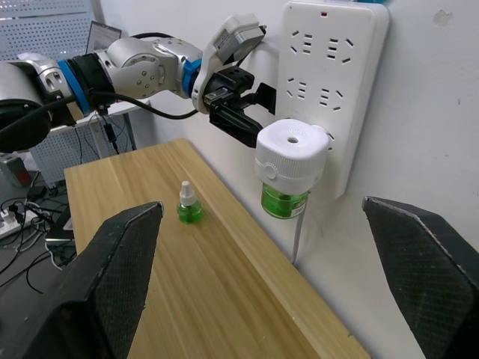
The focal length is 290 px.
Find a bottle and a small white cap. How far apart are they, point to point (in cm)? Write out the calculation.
Bottle: pixel (190, 211), depth ≈ 51.1 cm
Small white cap: pixel (187, 194), depth ≈ 49.2 cm
Gap in the image plane ≈ 3.0 cm
Depth gap = 51.1 - 49.2 = 1.9 cm
Total distance = √(gap in the image plane² + depth gap²) = √(3.0² + 1.9²) = 3.6 cm
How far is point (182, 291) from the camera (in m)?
0.414
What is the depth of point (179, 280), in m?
0.427
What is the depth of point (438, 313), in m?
0.066
